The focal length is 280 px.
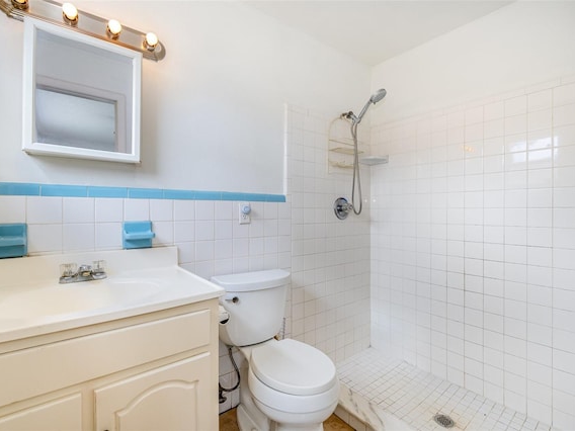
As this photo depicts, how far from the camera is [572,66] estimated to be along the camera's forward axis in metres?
1.47

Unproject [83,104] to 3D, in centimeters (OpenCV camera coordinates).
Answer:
(-84, -46, 118)

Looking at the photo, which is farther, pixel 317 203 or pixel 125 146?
pixel 317 203

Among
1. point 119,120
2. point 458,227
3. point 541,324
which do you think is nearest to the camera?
point 119,120

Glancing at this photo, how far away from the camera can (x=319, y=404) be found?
112 centimetres

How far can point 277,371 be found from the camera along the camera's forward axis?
1.23 metres

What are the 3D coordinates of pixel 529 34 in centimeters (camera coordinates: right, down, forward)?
(137, -102, 160)

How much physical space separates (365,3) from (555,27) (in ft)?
3.32

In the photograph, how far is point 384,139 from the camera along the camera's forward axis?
7.49 ft

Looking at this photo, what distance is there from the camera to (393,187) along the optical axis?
2.21 meters

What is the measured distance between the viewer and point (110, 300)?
100 cm

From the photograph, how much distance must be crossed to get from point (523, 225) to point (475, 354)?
854mm

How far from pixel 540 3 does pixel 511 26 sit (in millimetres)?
141

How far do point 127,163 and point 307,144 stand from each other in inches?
43.4

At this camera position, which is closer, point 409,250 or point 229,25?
point 229,25

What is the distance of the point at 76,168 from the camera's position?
3.89 ft

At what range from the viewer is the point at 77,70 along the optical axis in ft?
3.82

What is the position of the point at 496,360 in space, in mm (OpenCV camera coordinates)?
(1252, 870, 1697)

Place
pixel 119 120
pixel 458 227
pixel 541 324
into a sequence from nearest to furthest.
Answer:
pixel 119 120 → pixel 541 324 → pixel 458 227

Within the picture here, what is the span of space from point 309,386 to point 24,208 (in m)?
1.29

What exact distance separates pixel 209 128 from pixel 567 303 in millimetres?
2082

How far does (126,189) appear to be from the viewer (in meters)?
1.29

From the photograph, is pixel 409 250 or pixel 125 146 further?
pixel 409 250
